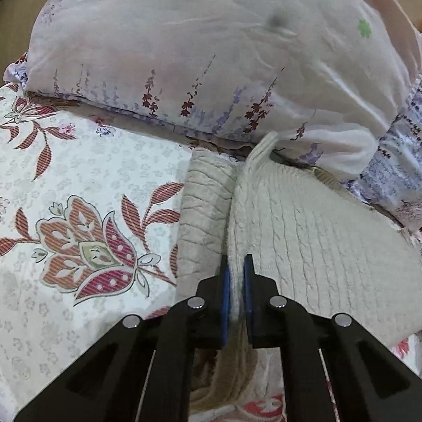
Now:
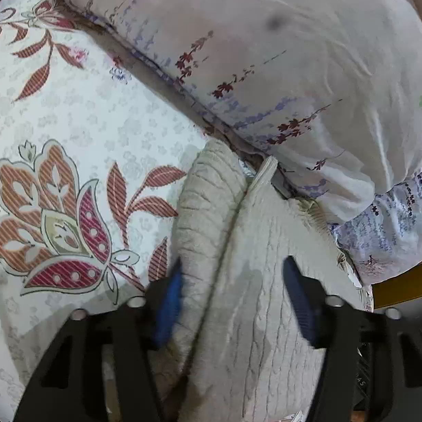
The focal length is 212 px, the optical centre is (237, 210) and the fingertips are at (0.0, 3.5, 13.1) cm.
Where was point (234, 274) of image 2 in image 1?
[236, 253]
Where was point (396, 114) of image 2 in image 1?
[343, 55]
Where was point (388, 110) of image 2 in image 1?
[333, 54]
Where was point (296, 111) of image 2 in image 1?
[251, 96]
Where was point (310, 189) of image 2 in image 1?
[305, 157]
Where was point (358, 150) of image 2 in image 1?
[329, 104]
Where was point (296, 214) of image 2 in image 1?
[305, 184]
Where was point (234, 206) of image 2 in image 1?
[228, 196]
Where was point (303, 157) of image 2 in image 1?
[282, 131]
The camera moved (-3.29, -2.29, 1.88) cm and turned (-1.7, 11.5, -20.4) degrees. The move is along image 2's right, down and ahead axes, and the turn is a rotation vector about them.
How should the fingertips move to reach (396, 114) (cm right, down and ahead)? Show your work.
Match in image 1: (343, 55)
Lens distortion: too large to triangulate
Estimated depth ≈ 14.6 cm
Right of the camera ≈ 15.5 cm
Down from the camera ≈ -9.4 cm
Offset = (right, down, depth) - fingertips = (15.5, -9.4, 14.6) - (0.0, 3.5, 13.1) = (15.5, -12.9, 1.5) cm
Is that point where the fingertips would close? no
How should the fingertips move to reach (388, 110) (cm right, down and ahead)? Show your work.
Match in image 1: (333, 54)
Lens distortion: too large to triangulate
Estimated depth ≈ 14.3 cm
Right of the camera ≈ 14.2 cm
Down from the camera ≈ -9.4 cm
Offset = (right, down, depth) - fingertips = (14.2, -9.4, 14.3) - (0.0, 3.5, 13.1) = (14.2, -12.9, 1.2) cm
Is that point where the fingertips would close? no
